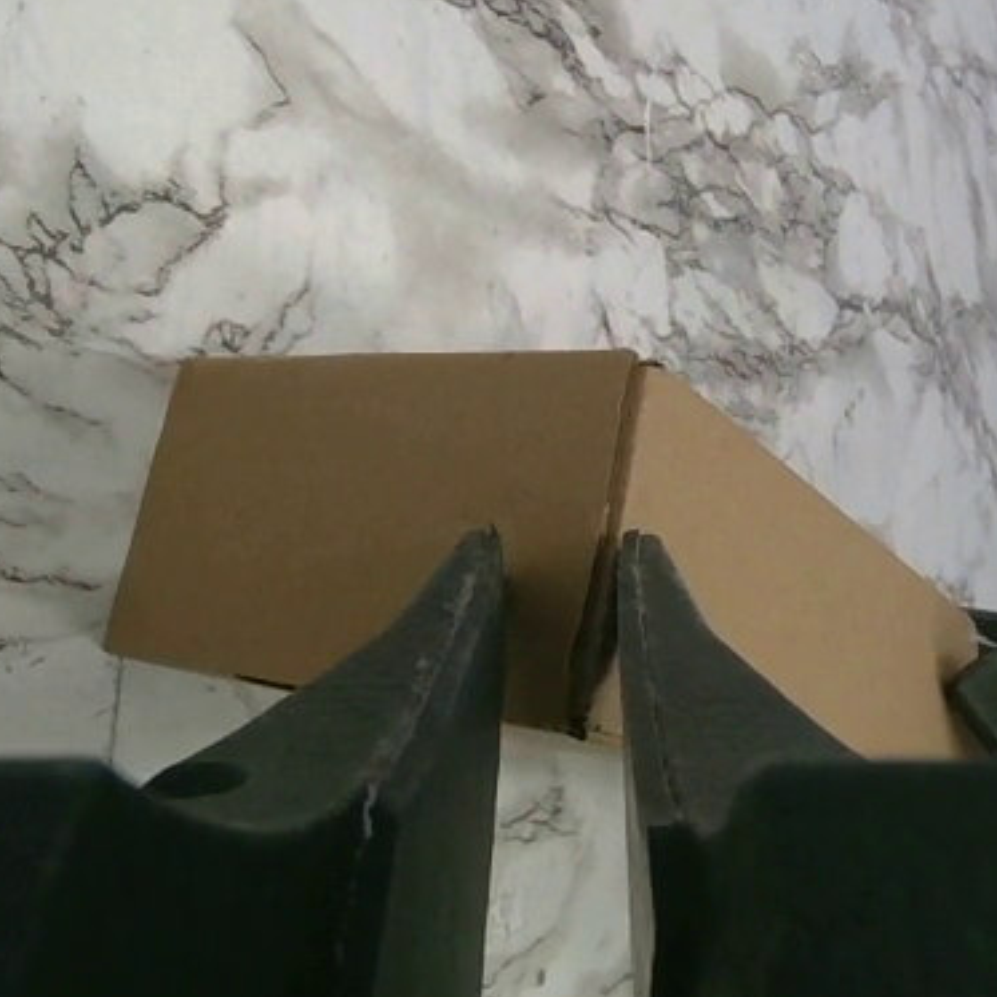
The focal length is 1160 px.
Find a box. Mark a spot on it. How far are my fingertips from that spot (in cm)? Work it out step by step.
Where the fingertips would meet: pixel (558, 556), depth ≈ 14.9 cm
Box: pixel (340, 461), depth ≈ 17.4 cm
Forward = object depth - fingertip depth = 17.4 - 14.9 = 2.5 cm
Right of the fingertips ≈ -3.4 cm
Down from the fingertips ≈ -1.1 cm
Distance = √(forward² + right² + down²) = √(2.5² + (-3.4)² + (-1.1)²) = 4.4 cm
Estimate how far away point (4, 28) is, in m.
0.17
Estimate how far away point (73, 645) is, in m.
0.18
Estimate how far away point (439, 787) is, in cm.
8.0
